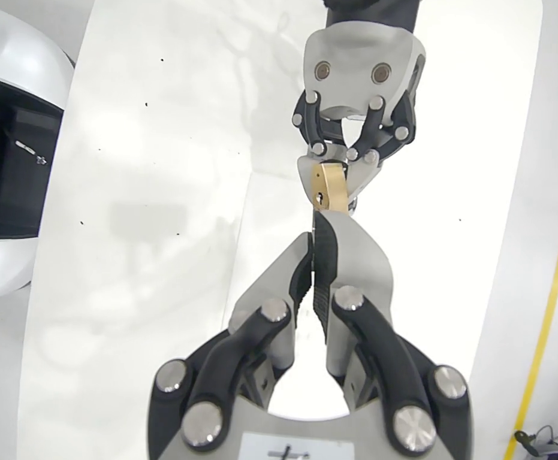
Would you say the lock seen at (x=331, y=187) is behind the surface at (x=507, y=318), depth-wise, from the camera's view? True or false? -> False
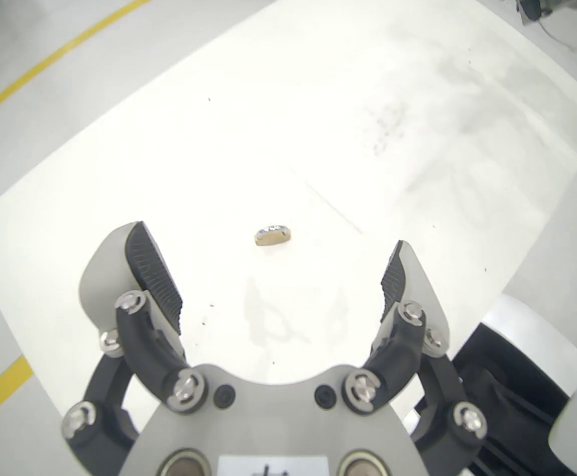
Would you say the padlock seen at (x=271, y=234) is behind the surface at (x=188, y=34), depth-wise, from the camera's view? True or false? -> False
